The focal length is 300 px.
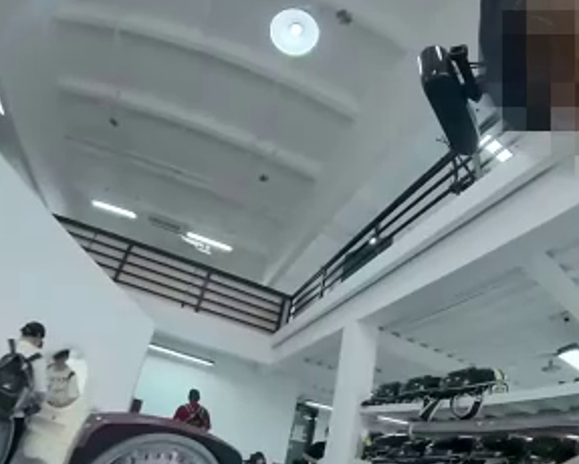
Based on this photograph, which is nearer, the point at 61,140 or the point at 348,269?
the point at 348,269

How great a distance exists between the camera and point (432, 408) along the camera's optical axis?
1463mm

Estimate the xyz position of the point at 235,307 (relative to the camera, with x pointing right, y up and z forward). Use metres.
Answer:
(-0.939, -1.264, 5.056)

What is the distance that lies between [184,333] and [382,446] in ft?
10.799

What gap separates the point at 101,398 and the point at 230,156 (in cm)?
506.3

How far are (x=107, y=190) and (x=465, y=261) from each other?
327.85 inches

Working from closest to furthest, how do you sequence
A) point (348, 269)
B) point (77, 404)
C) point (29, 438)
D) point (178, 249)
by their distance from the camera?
point (29, 438), point (77, 404), point (348, 269), point (178, 249)

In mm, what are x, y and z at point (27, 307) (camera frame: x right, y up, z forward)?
(-2653, -578, 2460)

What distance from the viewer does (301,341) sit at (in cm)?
367.3

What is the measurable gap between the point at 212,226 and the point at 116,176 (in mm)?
2737

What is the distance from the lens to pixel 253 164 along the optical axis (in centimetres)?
640.0

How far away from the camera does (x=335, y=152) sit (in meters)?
5.931

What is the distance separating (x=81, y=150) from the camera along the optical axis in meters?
6.572

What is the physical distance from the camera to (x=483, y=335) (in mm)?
2901

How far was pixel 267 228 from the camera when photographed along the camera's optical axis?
25.773 feet

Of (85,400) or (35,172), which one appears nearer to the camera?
(85,400)

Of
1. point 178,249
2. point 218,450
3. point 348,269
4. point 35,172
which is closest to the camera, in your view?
point 218,450

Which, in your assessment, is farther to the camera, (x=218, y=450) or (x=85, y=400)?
(x=85, y=400)

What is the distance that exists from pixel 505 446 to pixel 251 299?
4535 mm

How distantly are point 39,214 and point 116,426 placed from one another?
383.3 centimetres

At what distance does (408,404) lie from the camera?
167.3cm

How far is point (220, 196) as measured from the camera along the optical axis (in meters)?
7.240

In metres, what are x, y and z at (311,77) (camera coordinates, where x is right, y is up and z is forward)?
(0.350, 2.510, 5.004)
